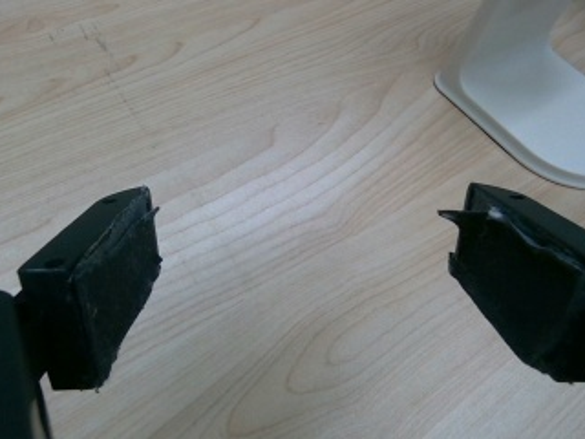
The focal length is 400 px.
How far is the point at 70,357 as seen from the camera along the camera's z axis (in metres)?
0.072

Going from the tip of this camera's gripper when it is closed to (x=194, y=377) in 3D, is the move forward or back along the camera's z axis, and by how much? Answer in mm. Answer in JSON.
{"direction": "forward", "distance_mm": 60}

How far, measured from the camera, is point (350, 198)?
0.225 metres

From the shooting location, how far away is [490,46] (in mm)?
260

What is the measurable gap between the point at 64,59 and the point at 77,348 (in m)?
0.244

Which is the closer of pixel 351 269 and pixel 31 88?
pixel 351 269

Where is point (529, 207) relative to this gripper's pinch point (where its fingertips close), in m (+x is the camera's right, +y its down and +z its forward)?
(0.050, 0.002, -0.019)

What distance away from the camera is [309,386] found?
0.172 m

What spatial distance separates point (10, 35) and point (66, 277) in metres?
0.272

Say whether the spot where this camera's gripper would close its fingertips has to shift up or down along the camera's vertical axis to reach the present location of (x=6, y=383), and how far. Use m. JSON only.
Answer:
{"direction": "down", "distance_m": 0.027}

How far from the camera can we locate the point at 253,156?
0.758 feet

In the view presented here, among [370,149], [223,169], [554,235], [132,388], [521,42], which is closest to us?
[554,235]

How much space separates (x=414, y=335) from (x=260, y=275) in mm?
79

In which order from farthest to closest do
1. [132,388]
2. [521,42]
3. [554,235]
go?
[521,42] → [132,388] → [554,235]

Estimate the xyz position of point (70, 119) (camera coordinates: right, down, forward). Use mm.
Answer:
(-130, -58, 227)

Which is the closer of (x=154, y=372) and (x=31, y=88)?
(x=154, y=372)

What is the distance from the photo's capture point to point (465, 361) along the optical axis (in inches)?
7.38

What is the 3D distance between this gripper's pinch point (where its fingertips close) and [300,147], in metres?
0.137

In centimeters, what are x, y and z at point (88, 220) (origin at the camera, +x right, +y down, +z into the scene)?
(-4.4, 0.0, 8.5)

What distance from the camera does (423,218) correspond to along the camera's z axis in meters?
0.225

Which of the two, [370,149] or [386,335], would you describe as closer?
[386,335]

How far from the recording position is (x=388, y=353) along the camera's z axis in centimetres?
18.4

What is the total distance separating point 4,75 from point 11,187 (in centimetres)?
8.6

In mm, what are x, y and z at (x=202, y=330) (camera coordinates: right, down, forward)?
(-41, 50, 178)

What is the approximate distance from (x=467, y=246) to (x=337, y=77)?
205 millimetres

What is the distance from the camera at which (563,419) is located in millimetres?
180

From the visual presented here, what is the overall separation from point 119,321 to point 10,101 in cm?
21.4
